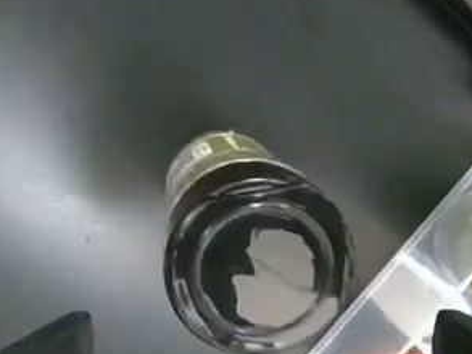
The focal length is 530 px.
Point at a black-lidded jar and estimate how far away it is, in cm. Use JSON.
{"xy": [258, 267], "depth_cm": 11.7}
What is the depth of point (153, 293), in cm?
22.8
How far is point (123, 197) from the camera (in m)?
0.21
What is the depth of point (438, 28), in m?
0.21
